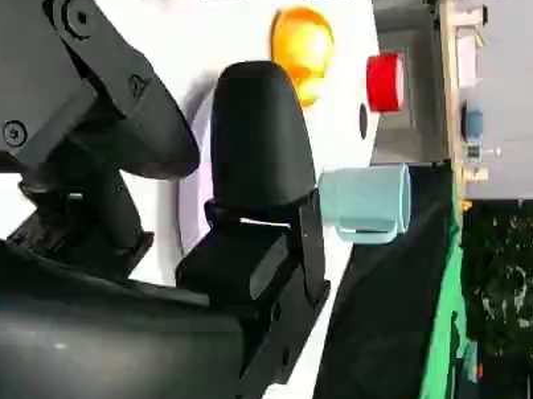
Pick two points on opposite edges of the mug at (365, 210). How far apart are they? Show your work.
Physical span ~ 8.8 cm
Opposite edges: (363, 167), (368, 243)
Apparent span = sqrt((368 - 363)**2 + (243 - 167)**2) = 76 px
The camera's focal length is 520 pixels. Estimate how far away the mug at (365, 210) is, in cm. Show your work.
Depth = focal length * physical span / apparent span = 520 * 8.8 / 76 = 60.2 cm
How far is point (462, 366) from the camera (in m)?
1.310
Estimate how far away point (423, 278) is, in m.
1.028
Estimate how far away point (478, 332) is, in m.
3.884
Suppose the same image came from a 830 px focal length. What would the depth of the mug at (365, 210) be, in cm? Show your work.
Depth = focal length * physical span / apparent span = 830 * 8.8 / 76 = 96.1 cm
